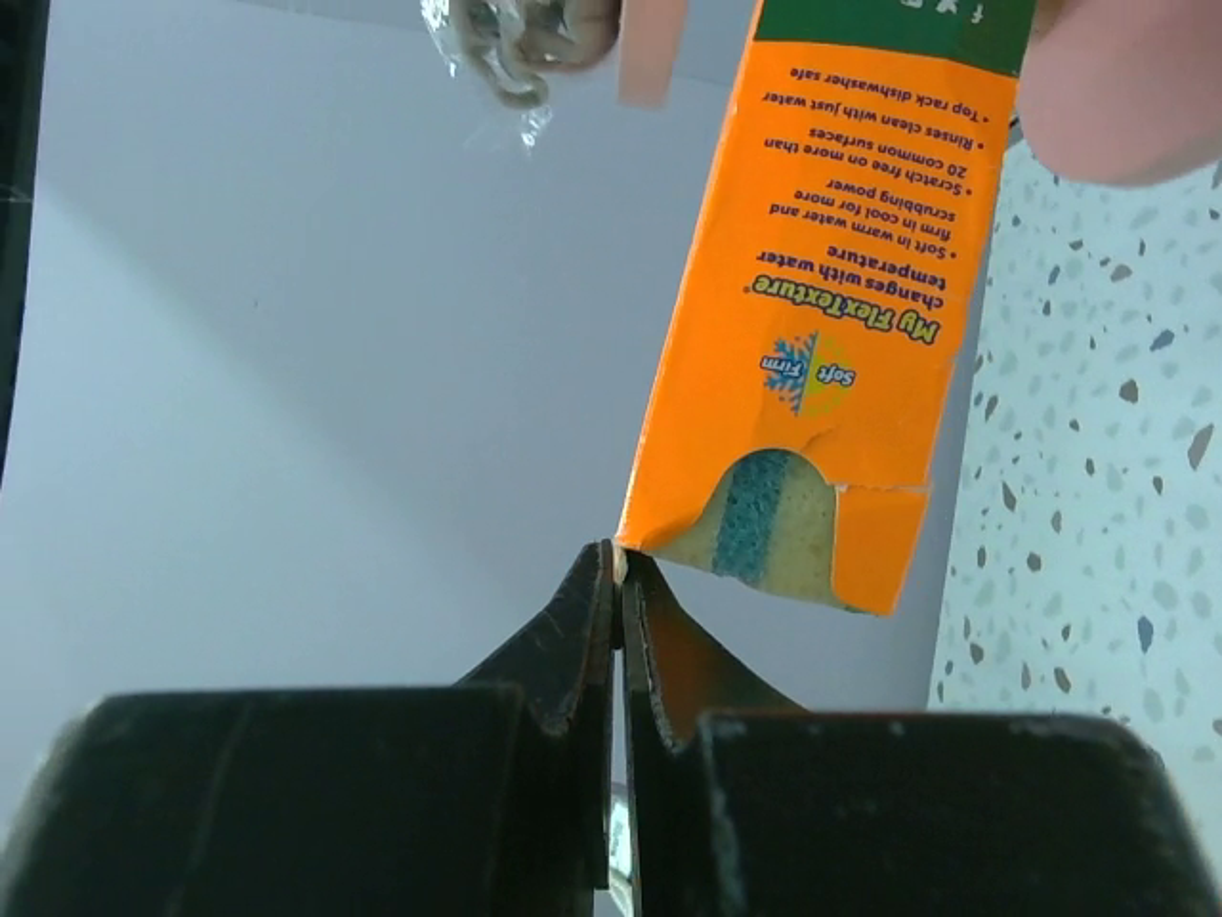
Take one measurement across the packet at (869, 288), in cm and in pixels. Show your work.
Actual size: about 4.5 cm
Edge pixels: (693, 248), (966, 311)
Size in the image = sqrt((966 - 693)^2 + (311 - 248)^2) = 280 px
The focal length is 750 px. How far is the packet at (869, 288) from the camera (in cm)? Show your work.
Distance = focal length * actual size / size in the image = 750 * 4.5 / 280 = 12.1 cm
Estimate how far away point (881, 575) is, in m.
0.124
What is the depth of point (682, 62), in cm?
70.1
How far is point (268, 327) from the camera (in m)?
0.728
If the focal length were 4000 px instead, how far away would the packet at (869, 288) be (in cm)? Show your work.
Distance = focal length * actual size / size in the image = 4000 * 4.5 / 280 = 64.3 cm
